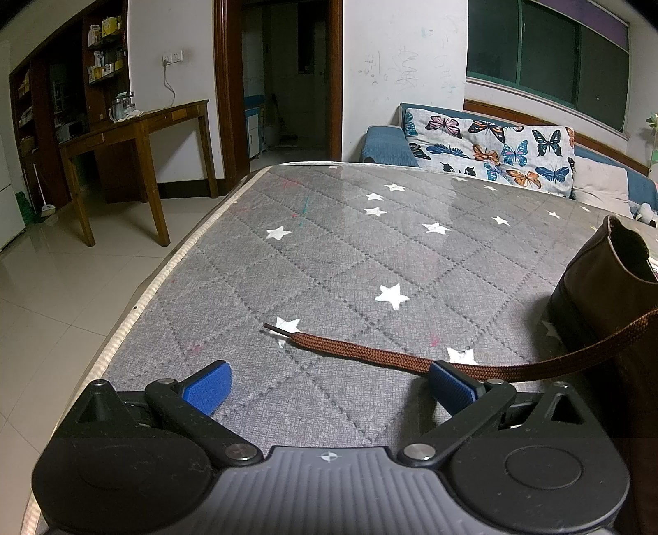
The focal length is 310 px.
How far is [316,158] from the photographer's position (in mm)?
2890

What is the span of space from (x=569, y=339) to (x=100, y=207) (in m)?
3.40

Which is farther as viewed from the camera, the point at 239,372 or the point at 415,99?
the point at 415,99

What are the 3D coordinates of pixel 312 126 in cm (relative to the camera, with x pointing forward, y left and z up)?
(345.4, 23.4, 206.1)

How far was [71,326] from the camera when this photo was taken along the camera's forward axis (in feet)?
3.67

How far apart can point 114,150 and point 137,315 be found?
2832 millimetres

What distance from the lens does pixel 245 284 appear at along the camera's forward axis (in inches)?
8.69

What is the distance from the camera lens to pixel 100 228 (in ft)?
6.42

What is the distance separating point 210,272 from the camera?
0.23 meters

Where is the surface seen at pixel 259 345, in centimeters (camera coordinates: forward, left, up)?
(17.5, 4.2, -3.2)

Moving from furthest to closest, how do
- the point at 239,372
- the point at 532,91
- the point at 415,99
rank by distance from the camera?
the point at 532,91 > the point at 415,99 > the point at 239,372

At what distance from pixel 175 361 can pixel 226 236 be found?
0.15m

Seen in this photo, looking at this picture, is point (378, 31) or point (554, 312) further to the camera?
point (378, 31)

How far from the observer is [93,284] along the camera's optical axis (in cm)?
138.1

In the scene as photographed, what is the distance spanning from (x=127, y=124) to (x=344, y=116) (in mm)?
1310

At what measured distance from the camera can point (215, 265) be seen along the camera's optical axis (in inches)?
9.47

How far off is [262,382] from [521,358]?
156 mm

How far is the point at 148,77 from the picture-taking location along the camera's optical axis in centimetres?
161.2

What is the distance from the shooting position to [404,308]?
20.0 centimetres

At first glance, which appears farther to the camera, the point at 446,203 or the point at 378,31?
the point at 378,31

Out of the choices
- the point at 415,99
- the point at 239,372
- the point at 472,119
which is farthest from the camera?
the point at 415,99

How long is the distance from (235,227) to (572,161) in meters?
2.08

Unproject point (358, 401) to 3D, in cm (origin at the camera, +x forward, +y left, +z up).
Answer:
(14.5, -1.4, -5.5)
